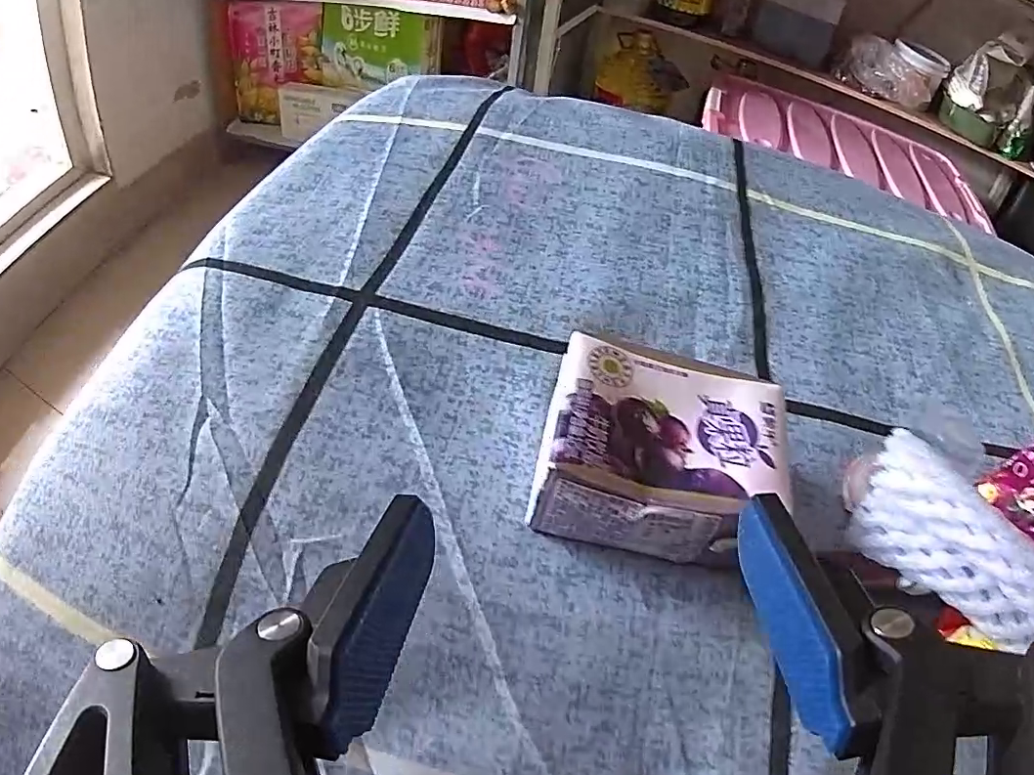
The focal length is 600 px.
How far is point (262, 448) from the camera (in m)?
0.172
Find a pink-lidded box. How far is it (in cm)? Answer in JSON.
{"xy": [746, 111], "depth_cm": 94.7}
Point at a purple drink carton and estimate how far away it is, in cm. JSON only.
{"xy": [654, 451], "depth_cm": 16.6}
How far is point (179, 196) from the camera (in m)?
1.064
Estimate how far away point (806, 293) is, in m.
0.286
